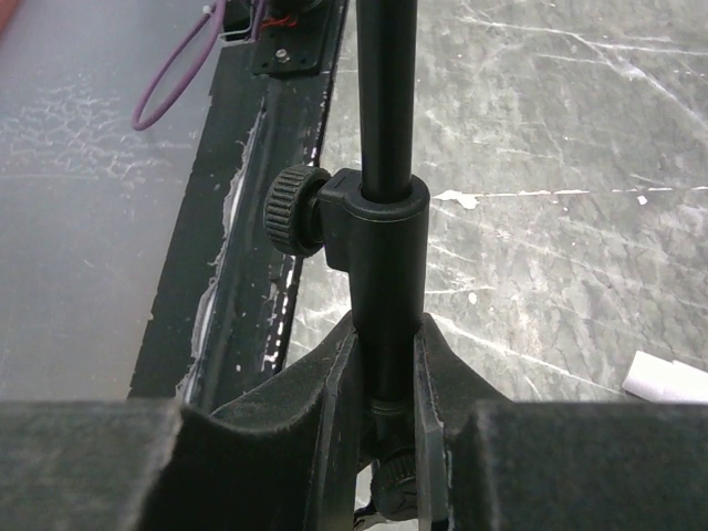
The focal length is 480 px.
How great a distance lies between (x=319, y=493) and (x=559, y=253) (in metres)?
0.303

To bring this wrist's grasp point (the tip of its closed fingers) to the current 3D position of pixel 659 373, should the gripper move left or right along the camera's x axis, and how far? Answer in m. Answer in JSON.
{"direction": "right", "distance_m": 0.166}

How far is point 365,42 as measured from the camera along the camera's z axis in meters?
0.084

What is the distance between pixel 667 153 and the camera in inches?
13.11

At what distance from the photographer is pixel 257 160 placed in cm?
43.9

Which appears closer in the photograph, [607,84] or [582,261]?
[582,261]

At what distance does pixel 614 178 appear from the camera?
1.107ft

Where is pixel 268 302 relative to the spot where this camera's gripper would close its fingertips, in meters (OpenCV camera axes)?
(-0.076, 0.011, 0.231)

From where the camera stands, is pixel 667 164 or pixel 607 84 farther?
pixel 607 84

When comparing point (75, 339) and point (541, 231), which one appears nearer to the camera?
point (541, 231)

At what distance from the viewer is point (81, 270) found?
1.463 feet

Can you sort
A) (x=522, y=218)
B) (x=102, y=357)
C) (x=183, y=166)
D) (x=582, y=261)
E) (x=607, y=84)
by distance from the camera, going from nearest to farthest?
(x=582, y=261), (x=522, y=218), (x=607, y=84), (x=102, y=357), (x=183, y=166)

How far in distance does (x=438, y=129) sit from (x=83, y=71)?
1.376ft

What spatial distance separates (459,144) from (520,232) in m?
0.096

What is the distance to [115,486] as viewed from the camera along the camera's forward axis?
0.032m

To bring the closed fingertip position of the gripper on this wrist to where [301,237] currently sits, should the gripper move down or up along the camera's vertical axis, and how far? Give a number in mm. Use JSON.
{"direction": "up", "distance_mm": 25}

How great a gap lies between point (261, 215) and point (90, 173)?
202 mm

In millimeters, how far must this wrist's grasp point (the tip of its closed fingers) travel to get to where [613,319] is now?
220

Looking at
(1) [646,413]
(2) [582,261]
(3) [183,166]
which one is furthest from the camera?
(3) [183,166]

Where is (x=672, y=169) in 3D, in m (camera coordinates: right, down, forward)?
(0.233, -0.070, 0.327)

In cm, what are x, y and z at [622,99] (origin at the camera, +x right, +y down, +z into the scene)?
(21.5, -13.4, 36.2)

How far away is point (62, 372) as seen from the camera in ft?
1.339

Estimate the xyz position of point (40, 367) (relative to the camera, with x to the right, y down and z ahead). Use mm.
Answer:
(-252, 83, 416)

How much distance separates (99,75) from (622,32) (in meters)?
0.536

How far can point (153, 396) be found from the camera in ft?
1.221

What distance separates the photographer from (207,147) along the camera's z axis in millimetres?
462

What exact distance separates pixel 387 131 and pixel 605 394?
10.50 inches
